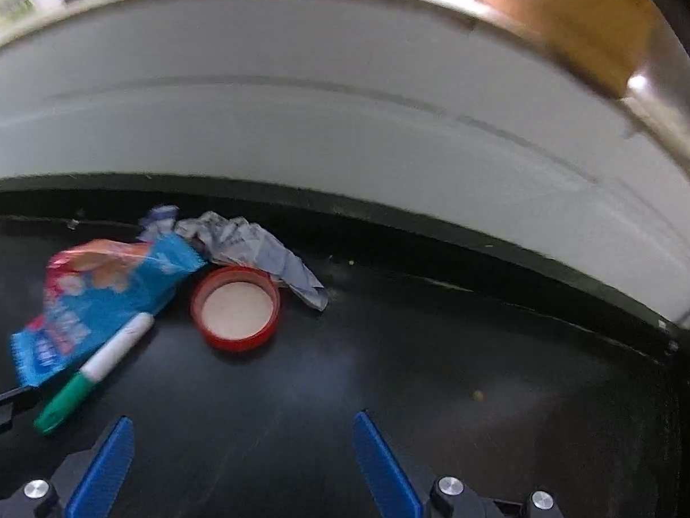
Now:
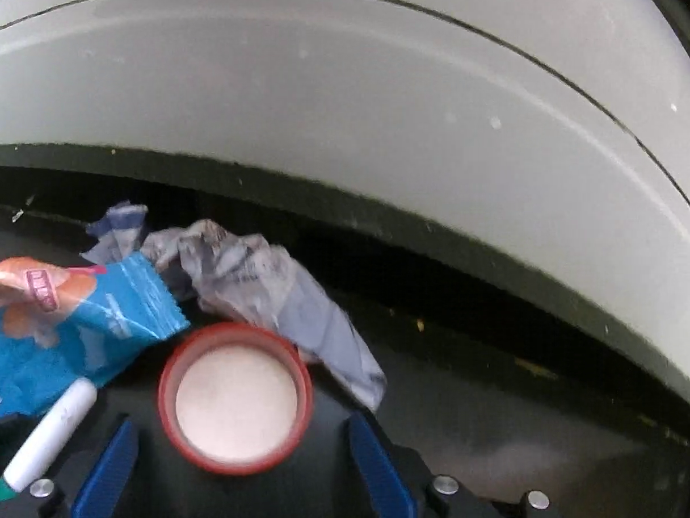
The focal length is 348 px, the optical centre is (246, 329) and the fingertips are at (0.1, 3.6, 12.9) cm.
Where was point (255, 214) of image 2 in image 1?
[241, 206]
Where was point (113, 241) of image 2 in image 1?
[156, 227]
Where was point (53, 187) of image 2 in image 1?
[104, 202]
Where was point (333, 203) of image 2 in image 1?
[284, 194]
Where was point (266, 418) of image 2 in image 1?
[255, 316]
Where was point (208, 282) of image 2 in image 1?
[215, 246]
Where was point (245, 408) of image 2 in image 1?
[242, 312]
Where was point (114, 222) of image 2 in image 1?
[157, 216]
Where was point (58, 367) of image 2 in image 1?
[126, 305]
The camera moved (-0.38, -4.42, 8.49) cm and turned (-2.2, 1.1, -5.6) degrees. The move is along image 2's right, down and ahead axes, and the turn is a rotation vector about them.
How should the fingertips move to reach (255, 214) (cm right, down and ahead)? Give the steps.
In image 1: (241, 206)
Lens distortion: too large to triangulate
Depth by eye: about 12.3 cm
Right of the camera: about 0.4 cm
Down from the camera: about -4.2 cm
Offset = (right, down, depth) - fingertips = (0.4, -4.2, 12.3) - (0.1, 3.6, 12.9) = (0.3, -7.8, -0.6) cm
Between the fingers? no
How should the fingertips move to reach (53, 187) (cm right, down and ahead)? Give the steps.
In image 1: (104, 202)
Lens distortion: too large to triangulate
Depth by eye: about 14.8 cm
Right of the camera: about -9.9 cm
Down from the camera: about -7.3 cm
Offset = (right, down, depth) - fingertips = (-9.9, -7.3, 14.8) - (0.1, 3.6, 12.9) = (-10.0, -10.9, 1.9) cm
Between the fingers? no
